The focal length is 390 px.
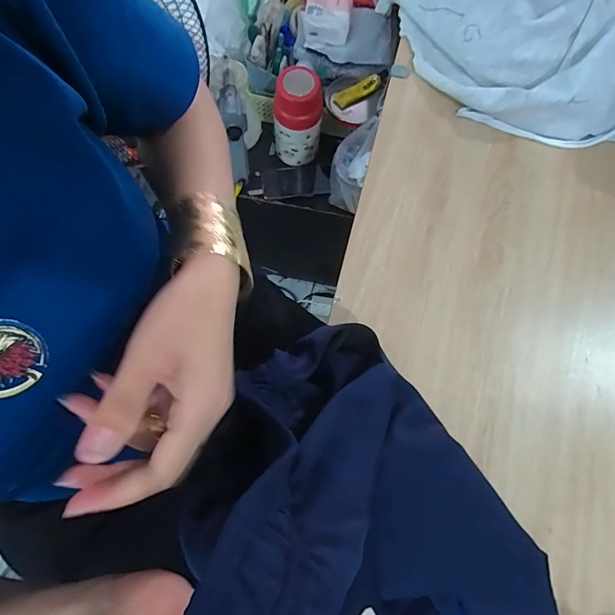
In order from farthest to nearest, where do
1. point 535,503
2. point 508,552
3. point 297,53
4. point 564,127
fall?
point 297,53
point 564,127
point 535,503
point 508,552

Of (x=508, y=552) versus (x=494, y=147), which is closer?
(x=508, y=552)

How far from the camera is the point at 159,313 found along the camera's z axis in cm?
19.4

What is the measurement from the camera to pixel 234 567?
5.98 inches

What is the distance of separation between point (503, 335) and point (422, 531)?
22.1 centimetres

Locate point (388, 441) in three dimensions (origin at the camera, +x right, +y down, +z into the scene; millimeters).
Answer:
(70, 116, 332)

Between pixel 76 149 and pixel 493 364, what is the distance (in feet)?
1.342

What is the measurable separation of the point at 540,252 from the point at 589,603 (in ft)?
1.134

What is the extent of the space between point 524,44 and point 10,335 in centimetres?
58.1

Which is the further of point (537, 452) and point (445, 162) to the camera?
point (445, 162)

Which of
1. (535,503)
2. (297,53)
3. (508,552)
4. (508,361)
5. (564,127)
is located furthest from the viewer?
(297,53)

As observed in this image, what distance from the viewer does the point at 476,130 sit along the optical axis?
1.665 ft

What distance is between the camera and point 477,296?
0.423 meters

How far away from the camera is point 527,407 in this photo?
0.403 meters

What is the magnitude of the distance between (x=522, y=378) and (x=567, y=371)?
1.99 inches

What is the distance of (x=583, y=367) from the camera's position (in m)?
0.416

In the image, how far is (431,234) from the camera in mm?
450

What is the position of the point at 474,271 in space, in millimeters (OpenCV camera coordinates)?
(187, -41, 431)

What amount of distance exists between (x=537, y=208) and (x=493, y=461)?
29.8 centimetres

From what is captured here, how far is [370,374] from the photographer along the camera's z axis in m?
0.360

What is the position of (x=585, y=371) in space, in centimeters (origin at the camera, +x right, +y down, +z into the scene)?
(30.0, 6.9, 41.5)

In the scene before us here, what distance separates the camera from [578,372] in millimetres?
414

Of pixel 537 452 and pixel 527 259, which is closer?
pixel 537 452
